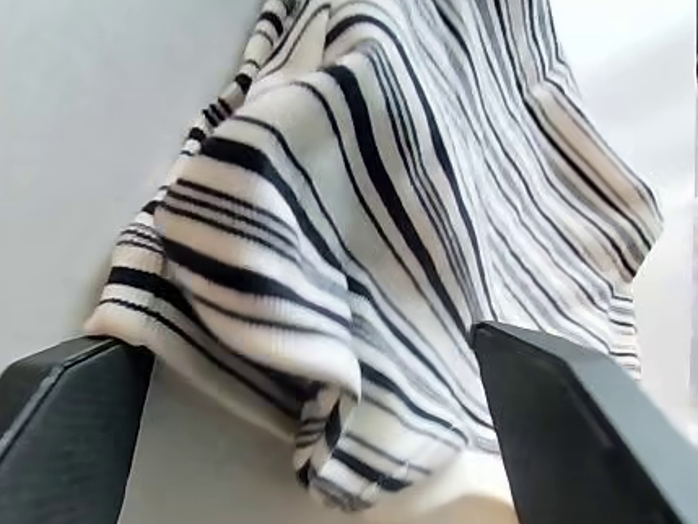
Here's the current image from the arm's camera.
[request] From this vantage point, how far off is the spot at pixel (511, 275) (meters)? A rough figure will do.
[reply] Around 0.20 meters
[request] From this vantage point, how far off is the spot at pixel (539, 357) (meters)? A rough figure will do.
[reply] Around 0.07 meters
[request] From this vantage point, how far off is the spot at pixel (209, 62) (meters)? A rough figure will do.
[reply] Around 0.11 meters
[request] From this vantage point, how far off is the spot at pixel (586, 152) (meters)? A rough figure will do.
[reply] Around 0.24 meters
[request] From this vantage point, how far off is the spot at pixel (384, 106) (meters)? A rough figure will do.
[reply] Around 0.10 meters
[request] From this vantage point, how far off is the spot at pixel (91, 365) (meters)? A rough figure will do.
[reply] Around 0.07 meters
